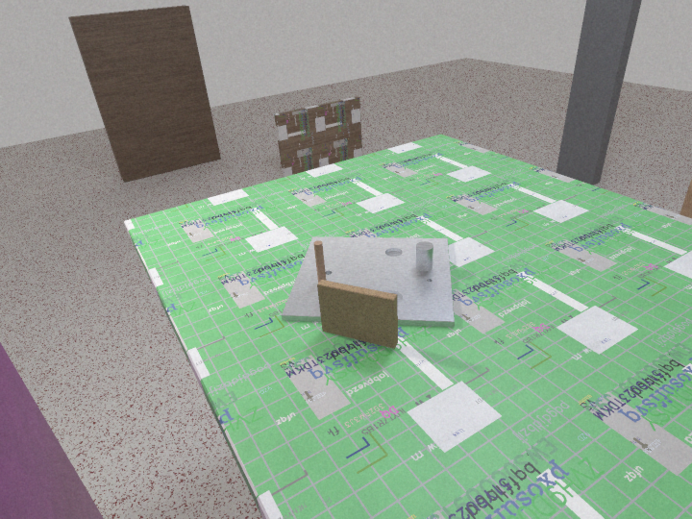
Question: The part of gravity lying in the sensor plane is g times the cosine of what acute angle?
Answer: roughly 32°

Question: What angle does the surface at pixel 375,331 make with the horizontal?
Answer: roughly 90°

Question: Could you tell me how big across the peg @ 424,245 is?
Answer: roughly 2.3 cm

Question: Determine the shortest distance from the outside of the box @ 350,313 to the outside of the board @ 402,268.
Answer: roughly 0.7 cm

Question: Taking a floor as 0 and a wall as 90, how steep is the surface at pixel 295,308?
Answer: roughly 0°

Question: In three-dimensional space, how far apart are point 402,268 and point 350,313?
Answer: roughly 14.9 cm

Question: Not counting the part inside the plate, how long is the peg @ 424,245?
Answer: roughly 3.3 cm

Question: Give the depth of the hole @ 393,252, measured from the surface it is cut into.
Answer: roughly 0.5 cm

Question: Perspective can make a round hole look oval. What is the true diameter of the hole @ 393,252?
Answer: roughly 2.5 cm

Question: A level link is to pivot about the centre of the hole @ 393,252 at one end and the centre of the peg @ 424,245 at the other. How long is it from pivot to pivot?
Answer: roughly 5.7 cm

